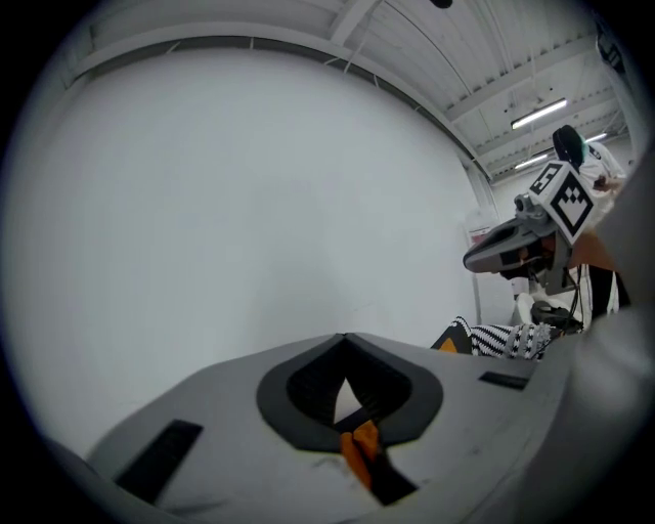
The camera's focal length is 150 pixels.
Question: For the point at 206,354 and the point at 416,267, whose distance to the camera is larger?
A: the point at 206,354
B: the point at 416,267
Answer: B

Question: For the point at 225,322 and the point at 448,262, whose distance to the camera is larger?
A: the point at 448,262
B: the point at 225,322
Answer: A

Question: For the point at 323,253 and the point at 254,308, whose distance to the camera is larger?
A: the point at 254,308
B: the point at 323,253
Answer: B

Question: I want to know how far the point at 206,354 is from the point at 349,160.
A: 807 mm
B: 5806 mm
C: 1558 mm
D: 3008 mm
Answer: A

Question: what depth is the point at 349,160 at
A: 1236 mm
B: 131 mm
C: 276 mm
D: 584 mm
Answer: D

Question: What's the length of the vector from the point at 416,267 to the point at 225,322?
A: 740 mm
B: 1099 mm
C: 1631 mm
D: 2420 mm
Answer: A

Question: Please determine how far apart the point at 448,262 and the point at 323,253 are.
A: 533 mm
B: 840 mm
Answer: B

